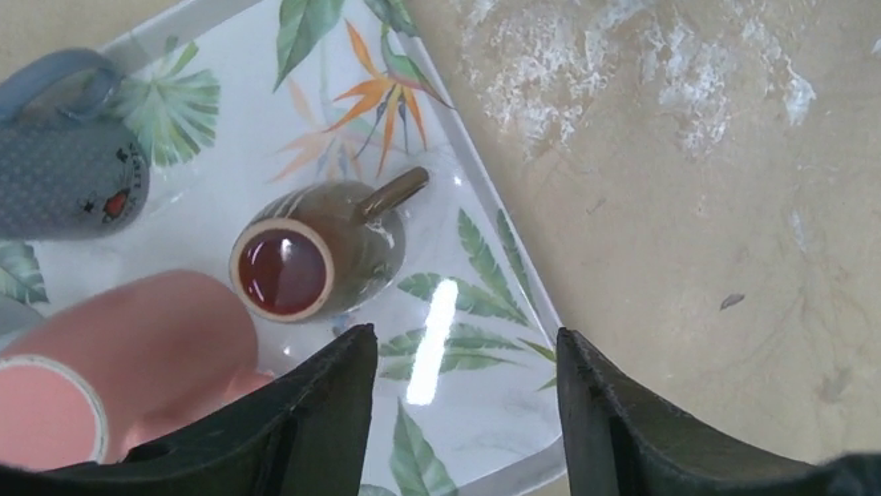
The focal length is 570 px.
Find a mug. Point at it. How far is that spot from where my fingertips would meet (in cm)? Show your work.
Where the fingertips would meet: at (465, 343), depth ≈ 14.8 cm
Mug: at (35, 172), depth ≈ 23.9 cm
Ahead = object depth − fingertip depth = 23.9 − 14.8 = 9.1 cm
Right of the fingertips ≈ -18.7 cm
Down from the fingertips ≈ -5.7 cm
Straight-line distance = √(ahead² + right² + down²) = √(9.1² + (-18.7)² + (-5.7)²) = 21.6 cm
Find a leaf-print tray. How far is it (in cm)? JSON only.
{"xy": [282, 92], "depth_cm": 29.6}
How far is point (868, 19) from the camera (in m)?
0.287
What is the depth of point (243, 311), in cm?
30.9
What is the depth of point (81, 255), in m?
0.311
